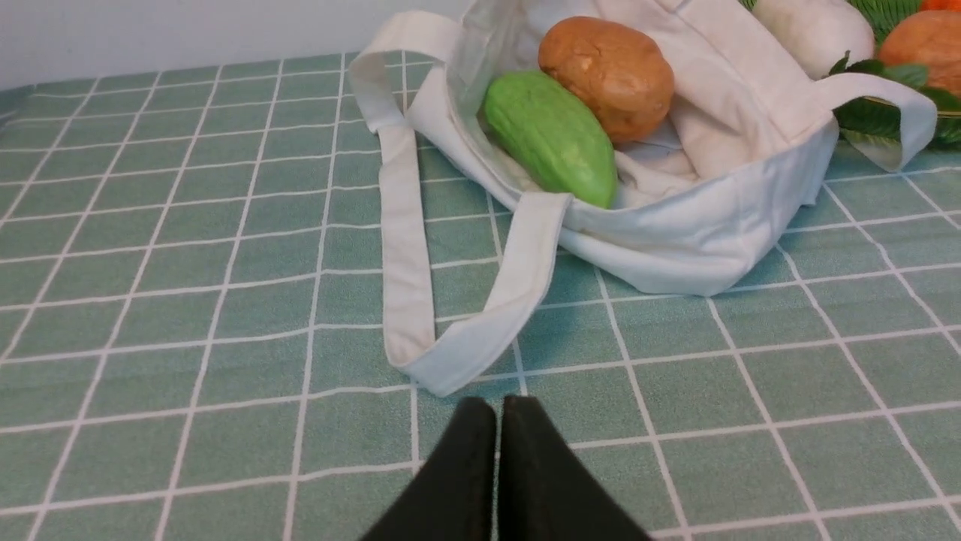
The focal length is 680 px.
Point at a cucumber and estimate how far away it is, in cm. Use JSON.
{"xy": [549, 132], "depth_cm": 34.6}
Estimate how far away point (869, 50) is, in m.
0.41
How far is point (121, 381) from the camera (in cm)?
29.7
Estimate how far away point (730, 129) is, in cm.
36.7
